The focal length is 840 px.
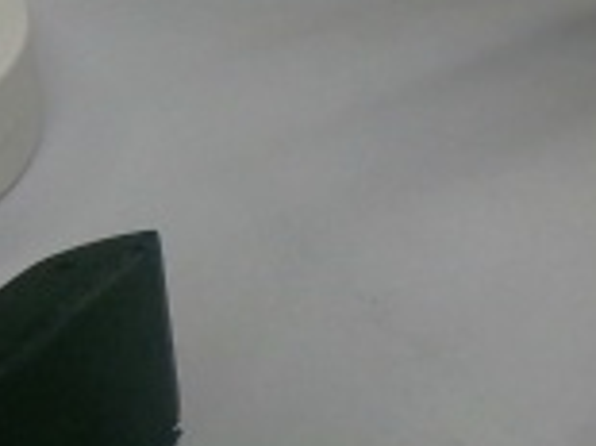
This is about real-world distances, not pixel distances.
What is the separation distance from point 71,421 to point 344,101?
182 millimetres

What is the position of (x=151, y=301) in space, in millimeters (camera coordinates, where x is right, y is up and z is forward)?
(-13, -7, 85)

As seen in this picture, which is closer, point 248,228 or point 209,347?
point 209,347

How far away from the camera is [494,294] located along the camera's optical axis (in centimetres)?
19.9

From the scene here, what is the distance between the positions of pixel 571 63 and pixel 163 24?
0.434 ft

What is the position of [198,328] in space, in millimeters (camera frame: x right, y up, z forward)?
(-20, -22, 187)

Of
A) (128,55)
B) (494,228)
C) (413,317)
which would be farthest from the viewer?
(128,55)

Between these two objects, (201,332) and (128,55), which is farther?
(128,55)

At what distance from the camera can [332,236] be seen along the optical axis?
0.209m

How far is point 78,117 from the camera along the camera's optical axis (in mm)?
231

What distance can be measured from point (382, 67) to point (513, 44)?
0.171 ft

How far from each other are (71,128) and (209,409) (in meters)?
0.091

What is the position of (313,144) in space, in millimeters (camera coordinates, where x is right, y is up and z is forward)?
(5, 22, 232)

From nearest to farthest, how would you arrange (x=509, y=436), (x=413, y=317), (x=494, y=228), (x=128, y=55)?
(x=509, y=436) < (x=413, y=317) < (x=494, y=228) < (x=128, y=55)

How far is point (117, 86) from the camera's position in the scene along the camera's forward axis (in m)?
0.242

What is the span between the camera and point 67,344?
7.5 cm

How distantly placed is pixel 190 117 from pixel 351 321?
0.255ft

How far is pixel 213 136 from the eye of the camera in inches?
9.10

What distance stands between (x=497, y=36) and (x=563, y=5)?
0.040 metres

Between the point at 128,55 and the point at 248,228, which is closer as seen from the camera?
the point at 248,228

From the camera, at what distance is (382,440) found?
17.0cm

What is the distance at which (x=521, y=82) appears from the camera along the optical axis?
0.863 ft

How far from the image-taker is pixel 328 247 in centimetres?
20.6
